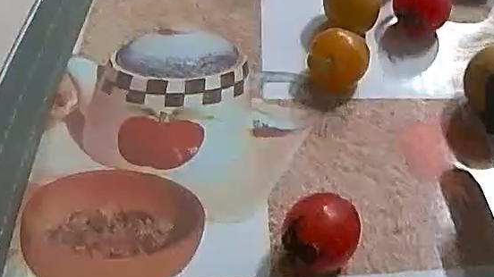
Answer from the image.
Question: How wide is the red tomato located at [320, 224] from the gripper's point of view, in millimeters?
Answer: about 18 mm

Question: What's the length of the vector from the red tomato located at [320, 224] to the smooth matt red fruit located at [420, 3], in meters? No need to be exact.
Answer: about 0.10 m

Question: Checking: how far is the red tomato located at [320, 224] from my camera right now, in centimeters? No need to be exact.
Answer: about 13 cm

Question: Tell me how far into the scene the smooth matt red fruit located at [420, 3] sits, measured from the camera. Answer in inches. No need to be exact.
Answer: about 7 in

